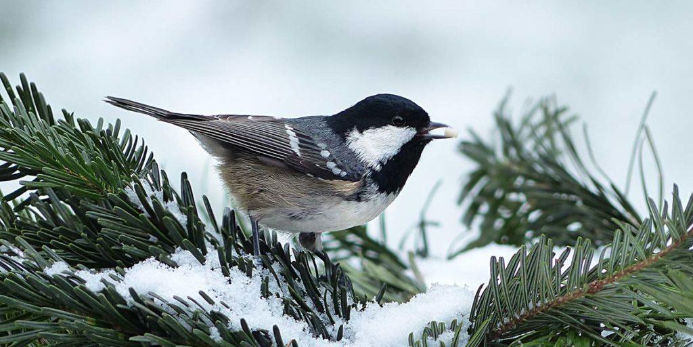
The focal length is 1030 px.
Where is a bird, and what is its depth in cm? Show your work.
Position in the image: (313, 160)
Endpoints: (107, 102), (454, 135)
Size in pixels = √((454 − 107)² + (135 − 102)²) = 349 px
Real size ≈ 10.6 cm
Depth = focal length × real size ÷ size in pixels = 1030 × 10.6 ÷ 349 = 31.3 cm
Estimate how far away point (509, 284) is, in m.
0.23
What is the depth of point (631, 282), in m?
0.21
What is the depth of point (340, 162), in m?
0.31
